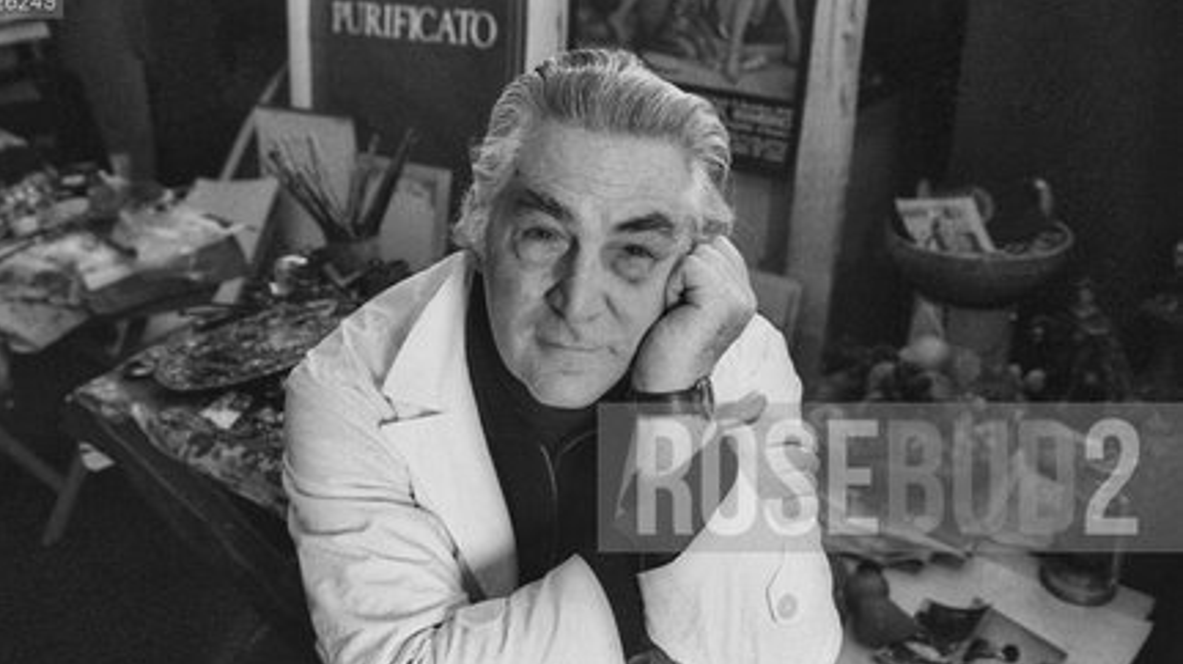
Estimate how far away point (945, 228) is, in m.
2.201
